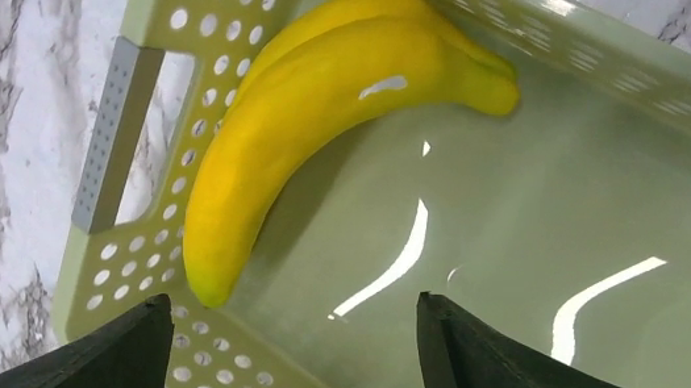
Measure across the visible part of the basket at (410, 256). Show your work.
True span ≈ 22.1 cm
Opposite edges: (85, 162), (625, 319)
Apparent span = √((625 - 85)² + (319 - 162)²) = 562 px
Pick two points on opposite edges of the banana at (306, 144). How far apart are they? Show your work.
True span ≈ 12.1 cm
Opposite edges: (184, 226), (453, 46)
Apparent span = √((453 - 184)² + (226 - 46)²) = 324 px
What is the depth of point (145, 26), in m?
0.171
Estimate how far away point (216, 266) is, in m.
0.215
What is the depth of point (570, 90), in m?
0.192
